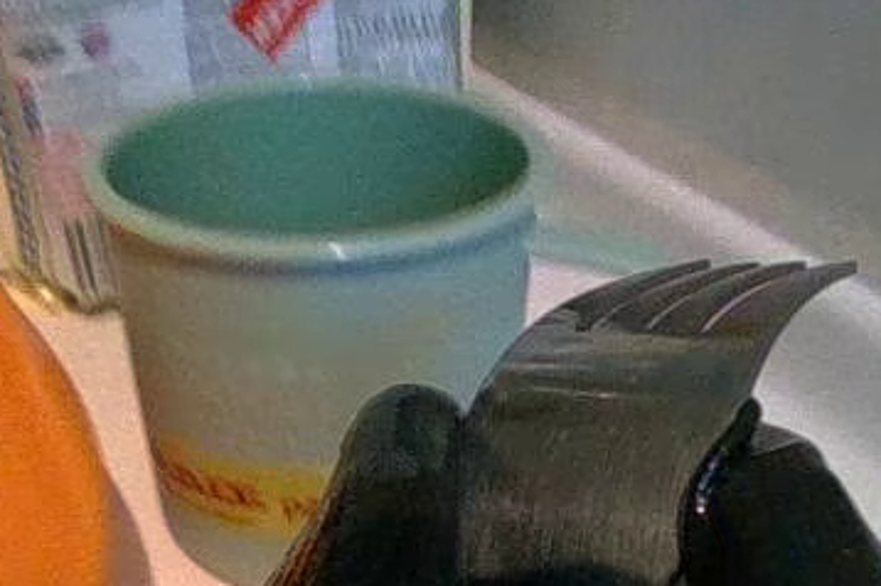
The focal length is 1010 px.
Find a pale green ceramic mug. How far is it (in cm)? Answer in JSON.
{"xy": [313, 291], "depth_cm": 15.4}
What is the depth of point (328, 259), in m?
0.151
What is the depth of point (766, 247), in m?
0.261
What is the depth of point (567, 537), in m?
0.086
